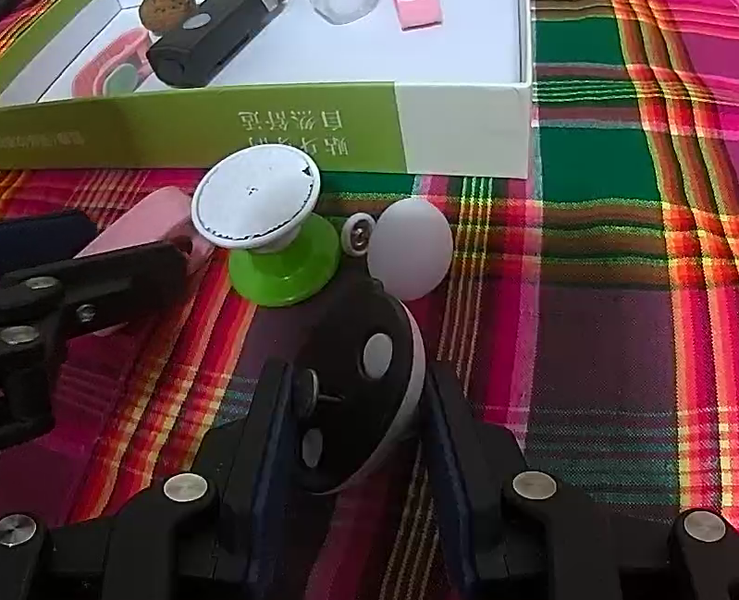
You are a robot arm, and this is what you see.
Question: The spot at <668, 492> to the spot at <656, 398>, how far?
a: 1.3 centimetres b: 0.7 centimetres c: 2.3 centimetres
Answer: c: 2.3 centimetres

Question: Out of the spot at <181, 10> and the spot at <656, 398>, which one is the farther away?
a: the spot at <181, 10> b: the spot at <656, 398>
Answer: a: the spot at <181, 10>

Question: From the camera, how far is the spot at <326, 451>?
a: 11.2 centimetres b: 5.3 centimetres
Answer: a: 11.2 centimetres

